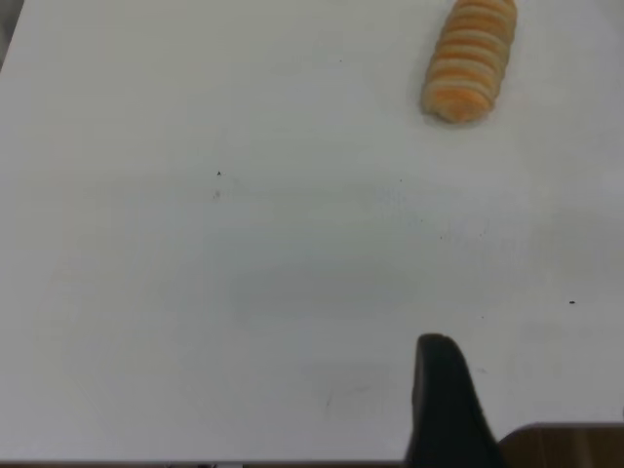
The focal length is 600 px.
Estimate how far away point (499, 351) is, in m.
0.436
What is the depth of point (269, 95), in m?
0.543
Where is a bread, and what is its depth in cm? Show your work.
Pixel: (471, 58)
Edges: (436, 46), (504, 68)
Size in pixels = √((504 - 436)² + (68 - 46)²) = 71 px
Actual size ≈ 6.2 cm
Distance = focal length × actual size / size in pixels = 600 × 6.2 / 71 = 52.4 cm
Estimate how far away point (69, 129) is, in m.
0.528
